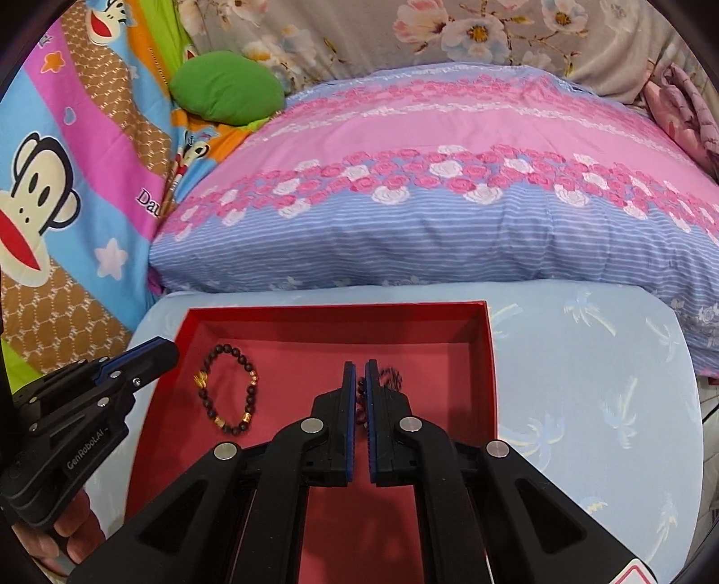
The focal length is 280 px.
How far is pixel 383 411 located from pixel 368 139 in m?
0.39

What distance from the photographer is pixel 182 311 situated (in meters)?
0.30

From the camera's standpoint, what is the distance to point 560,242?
197mm

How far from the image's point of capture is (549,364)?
0.16 m

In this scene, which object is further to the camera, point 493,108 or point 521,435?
point 493,108

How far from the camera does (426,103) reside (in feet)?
1.44

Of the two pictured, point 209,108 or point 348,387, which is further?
point 209,108

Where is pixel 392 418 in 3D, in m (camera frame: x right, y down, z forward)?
(0.010, 0.038, 0.084)

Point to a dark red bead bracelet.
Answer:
(388, 377)

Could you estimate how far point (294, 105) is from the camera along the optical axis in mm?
660

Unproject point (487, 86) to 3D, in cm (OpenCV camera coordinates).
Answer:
(31.6, -54.0, 48.6)

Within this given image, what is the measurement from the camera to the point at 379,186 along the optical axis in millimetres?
276

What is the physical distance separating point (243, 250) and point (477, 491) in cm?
30.9

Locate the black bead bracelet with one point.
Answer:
(227, 389)

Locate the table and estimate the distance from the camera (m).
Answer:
(584, 359), 0.152 m

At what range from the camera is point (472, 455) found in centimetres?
6.9

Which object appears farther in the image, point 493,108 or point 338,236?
point 493,108

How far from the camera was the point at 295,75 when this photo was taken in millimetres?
694

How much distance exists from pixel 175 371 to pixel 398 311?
7.53 inches

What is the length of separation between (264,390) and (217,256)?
0.19m

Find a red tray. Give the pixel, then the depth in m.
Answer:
[314, 314], 0.188 m

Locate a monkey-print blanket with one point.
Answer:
[68, 179]
